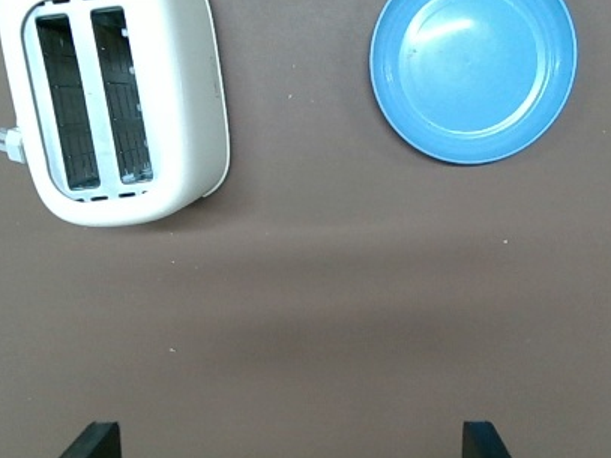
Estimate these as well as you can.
Relative to my gripper, is the toaster on the left or the right?
Left.

Would moving the gripper 20 cm in its pointing direction leave it still before the toaster?
yep

